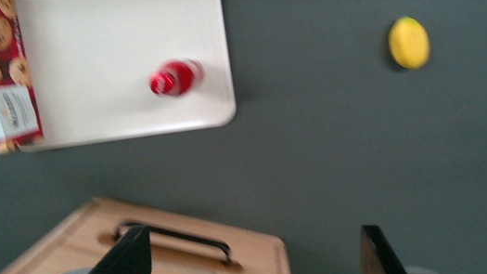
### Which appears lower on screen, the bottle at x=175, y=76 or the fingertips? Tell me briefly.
In the picture, the fingertips appear lower than the bottle at x=175, y=76.

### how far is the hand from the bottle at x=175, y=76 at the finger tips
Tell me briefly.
The gap between the jaw tips and the bottle at x=175, y=76 is about 349 mm.

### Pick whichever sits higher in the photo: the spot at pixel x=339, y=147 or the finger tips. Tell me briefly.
In the photo, the spot at pixel x=339, y=147 appears higher than the finger tips.

